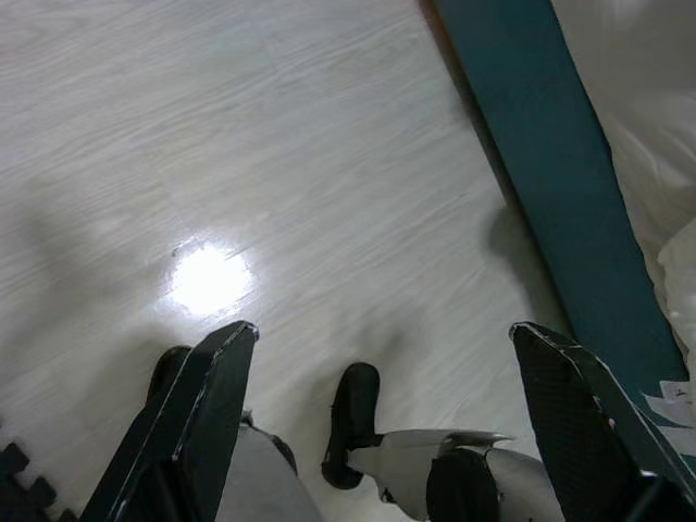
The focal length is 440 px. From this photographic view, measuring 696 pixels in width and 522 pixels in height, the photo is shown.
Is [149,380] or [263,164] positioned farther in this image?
[263,164]

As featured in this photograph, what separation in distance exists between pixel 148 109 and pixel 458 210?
1.713 ft

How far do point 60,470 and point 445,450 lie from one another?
0.47 metres

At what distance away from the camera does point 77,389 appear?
0.55m

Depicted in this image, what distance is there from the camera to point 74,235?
21.80 inches

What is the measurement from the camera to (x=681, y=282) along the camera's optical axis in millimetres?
539

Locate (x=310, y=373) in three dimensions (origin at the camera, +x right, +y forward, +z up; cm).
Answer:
(-5.5, 66.9, -17.9)

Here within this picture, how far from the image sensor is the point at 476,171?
820 millimetres

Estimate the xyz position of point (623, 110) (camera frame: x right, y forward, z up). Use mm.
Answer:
(348, 550, 181)

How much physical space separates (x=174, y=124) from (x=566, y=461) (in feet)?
2.07

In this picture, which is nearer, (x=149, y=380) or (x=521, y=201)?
(x=149, y=380)

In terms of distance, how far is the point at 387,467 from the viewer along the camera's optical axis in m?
0.51

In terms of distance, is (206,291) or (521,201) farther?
(521,201)

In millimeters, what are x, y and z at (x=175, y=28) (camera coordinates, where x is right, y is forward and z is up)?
(-236, 614, 313)

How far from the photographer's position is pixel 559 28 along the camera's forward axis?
571mm

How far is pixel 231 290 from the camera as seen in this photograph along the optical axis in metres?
0.63

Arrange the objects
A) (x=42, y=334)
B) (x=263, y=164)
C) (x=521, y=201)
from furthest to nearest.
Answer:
1. (x=521, y=201)
2. (x=263, y=164)
3. (x=42, y=334)

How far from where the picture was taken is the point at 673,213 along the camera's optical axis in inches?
22.05

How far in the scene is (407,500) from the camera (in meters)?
0.45

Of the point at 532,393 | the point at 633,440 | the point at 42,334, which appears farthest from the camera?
the point at 42,334

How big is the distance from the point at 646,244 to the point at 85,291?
75.7 centimetres

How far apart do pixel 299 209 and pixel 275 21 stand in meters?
0.29

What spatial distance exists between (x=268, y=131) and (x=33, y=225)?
0.33m
